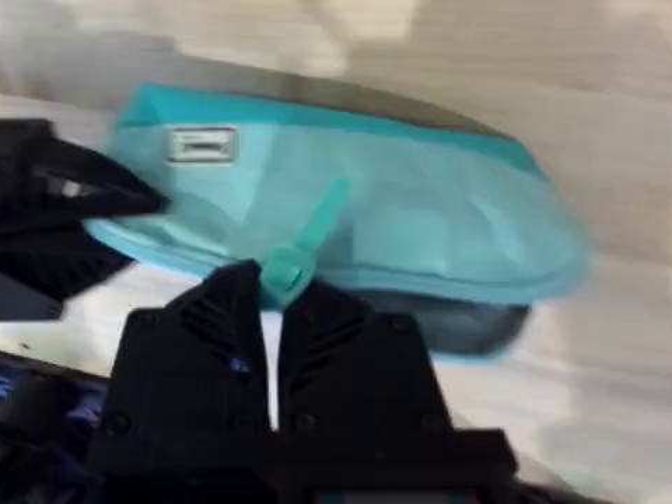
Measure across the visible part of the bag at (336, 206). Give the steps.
Actual span ≈ 22.6 cm
Opposite edges: (110, 141), (581, 277)
Apparent span = √((581 − 110)² + (277 − 141)²) = 490 px
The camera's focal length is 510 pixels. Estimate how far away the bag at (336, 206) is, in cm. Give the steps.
Depth = focal length × actual span ÷ apparent span = 510 × 22.6 ÷ 490 = 23.5 cm
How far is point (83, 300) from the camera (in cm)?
44.2
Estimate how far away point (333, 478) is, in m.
0.097
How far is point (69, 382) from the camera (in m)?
0.511
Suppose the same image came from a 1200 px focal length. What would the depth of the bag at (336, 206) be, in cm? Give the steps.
Depth = focal length × actual span ÷ apparent span = 1200 × 22.6 ÷ 490 = 55.3 cm
